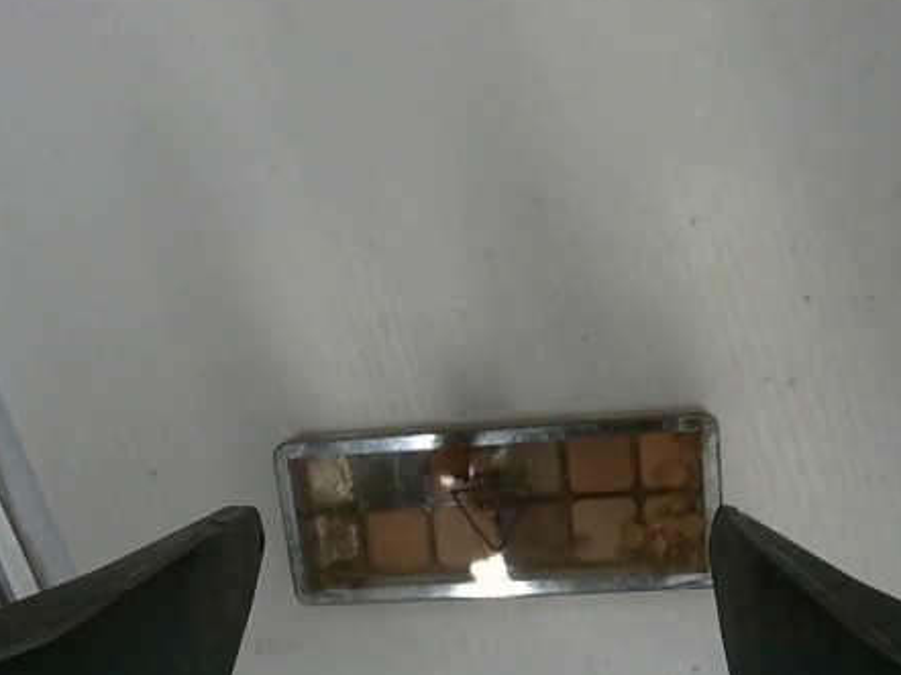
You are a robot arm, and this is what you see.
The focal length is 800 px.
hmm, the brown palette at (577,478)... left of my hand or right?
right

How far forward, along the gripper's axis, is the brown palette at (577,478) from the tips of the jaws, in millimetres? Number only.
56

